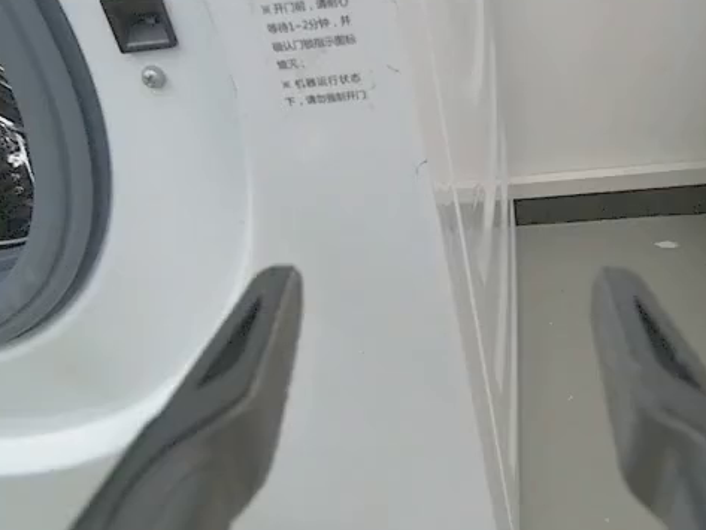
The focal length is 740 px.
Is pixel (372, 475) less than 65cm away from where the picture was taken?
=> Yes.
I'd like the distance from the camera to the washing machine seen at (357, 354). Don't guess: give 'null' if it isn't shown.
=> About 34.4cm.
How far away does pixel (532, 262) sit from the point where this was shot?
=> About 85.8cm.
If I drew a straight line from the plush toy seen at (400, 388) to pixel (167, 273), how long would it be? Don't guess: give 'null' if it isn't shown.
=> null
